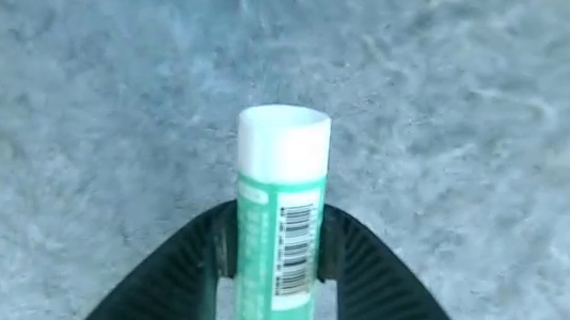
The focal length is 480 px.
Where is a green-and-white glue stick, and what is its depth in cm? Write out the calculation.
Location: (281, 178)
Opposite edges: (239, 242), (317, 243)
Size in pixels = √((317 − 239)² + (243 − 242)²) = 78 px
Real size ≈ 1.9 cm
Distance = focal length × real size / size in pixels = 480 × 1.9 / 78 = 11.7 cm
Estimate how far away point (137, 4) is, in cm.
15.0
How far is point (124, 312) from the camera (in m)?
0.086
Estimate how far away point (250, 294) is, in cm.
12.0
